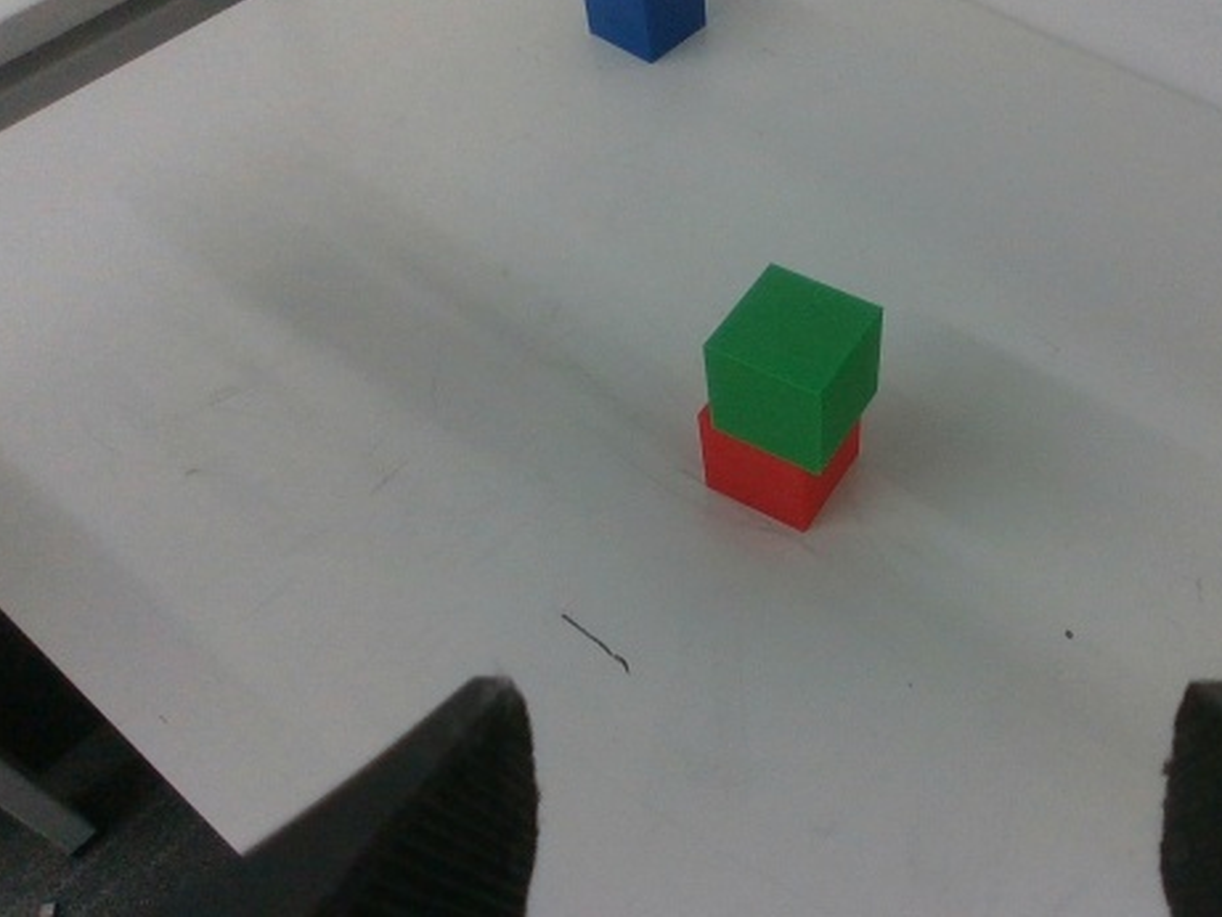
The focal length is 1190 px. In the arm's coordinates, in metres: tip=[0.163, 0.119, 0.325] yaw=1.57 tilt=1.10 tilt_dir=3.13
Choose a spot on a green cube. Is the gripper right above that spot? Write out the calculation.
Green cube: pixel (793, 361)
Spot straight below the gripper: below the picture
Offset right in the picture ≈ -0.004 m
Offset up in the picture ≈ 0.264 m
Picture right, in the arm's axes = (cos(yaw), sin(yaw)) = (cos(1.57), sin(1.57)) = (0.001, 1.000)
Picture up, in the arm's axes = (-sin(yaw), cos(yaw)) = (-1.000, 0.001)
Move = offset right · picture right + offset up · picture up = -0.004 · (0.001, 1.000) + 0.264 · (-1.000, 0.001) = (-0.264, -0.004) m
Target = tip + move = (0.163, 0.119) + (-0.264, -0.004) = (-0.101, 0.115) m
Distance to move = √((-0.264)² + (-0.004)²) = 0.264 m
Lined up (within 0.02 m)? 0.264 ≥ 0.02, so no
